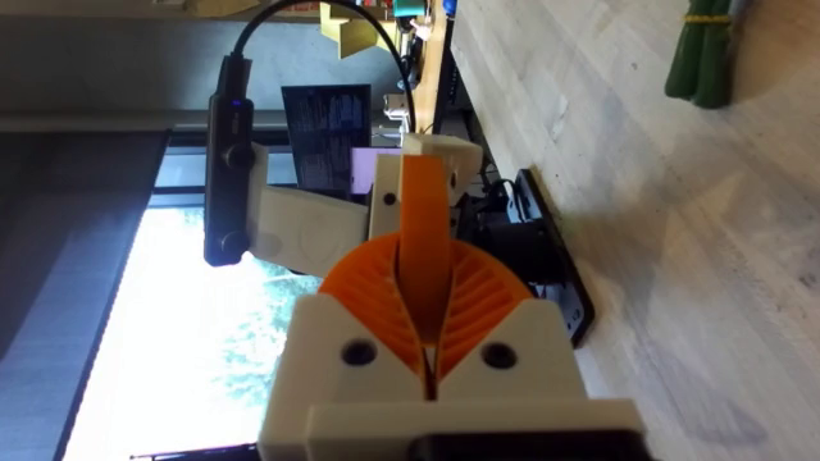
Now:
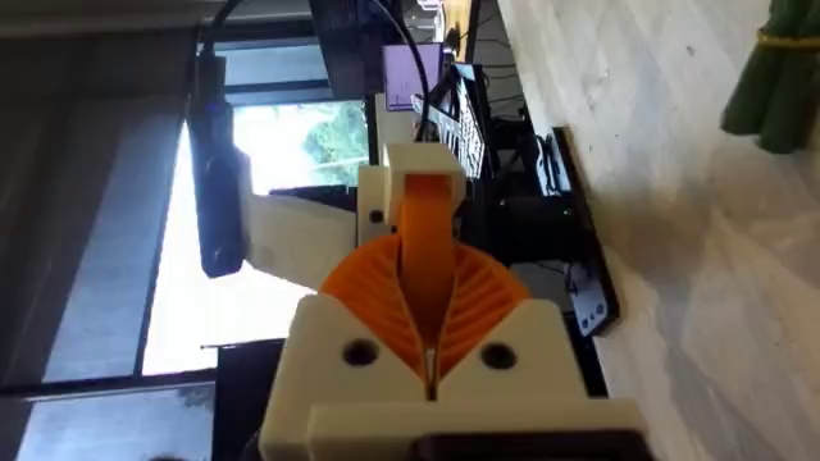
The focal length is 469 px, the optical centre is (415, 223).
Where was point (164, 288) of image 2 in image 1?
[94, 394]
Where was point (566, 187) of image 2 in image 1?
[537, 215]
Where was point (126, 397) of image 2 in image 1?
out of view
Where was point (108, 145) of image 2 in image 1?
[56, 239]
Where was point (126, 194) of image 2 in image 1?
[67, 289]
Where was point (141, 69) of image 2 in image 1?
[105, 167]
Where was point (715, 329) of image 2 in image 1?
[683, 285]
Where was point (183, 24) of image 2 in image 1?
[154, 129]
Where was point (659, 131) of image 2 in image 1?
[615, 136]
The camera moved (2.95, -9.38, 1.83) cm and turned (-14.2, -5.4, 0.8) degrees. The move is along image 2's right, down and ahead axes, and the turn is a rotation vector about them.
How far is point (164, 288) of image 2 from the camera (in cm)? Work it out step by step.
In image 1: (94, 394)
Lens distortion: small
With the camera's turn undone = (94, 394) rotated by (14.2, 5.4, -0.8) degrees = (172, 269)
Disparity in y = 269 - 288 = -19 px
Pixels from centre = 269 - 223 = 46 px
Depth = (focal length * move down - pixels from centre * move ahead) / disparity = (469 * (-9.38) - 46 * 1.83) / (-19) = (-4399.22 - 84.18) / (-19) = -4483.4 / (-19) = 236.0 cm
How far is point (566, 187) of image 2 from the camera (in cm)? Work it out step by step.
In image 1: (537, 215)
Lens distortion: small
With the camera's turn undone = (537, 215) rotated by (14.2, 5.4, -0.8) degrees = (590, 91)
Disparity in y = 91 - 187 = -96 px
Pixels from centre = 91 - 223 = -132 px
Depth = (focal length * move down - pixels from centre * move ahead) / disparity = (469 * (-9.38) - (-132) * 1.83) / (-96) = (-4399.22 - (-241.56)) / (-96) = -4157.66 / (-96) = 43.3 cm
